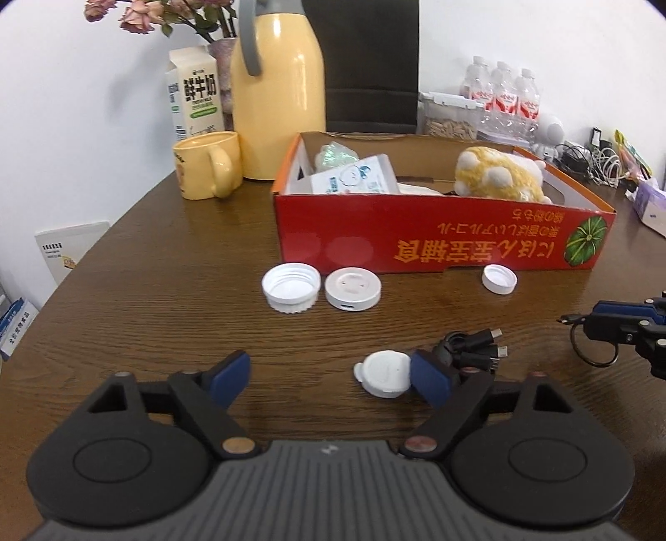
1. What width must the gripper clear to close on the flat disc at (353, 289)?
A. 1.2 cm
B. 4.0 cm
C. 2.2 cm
B. 4.0 cm
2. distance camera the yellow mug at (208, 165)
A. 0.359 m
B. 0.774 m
A. 0.359 m
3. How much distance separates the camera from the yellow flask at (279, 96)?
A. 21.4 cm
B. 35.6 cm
B. 35.6 cm
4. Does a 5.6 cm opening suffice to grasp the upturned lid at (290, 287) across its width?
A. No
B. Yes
B. Yes
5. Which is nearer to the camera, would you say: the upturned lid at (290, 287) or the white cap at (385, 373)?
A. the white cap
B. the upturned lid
A. the white cap
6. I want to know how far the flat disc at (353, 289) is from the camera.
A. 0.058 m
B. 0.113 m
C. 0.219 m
C. 0.219 m
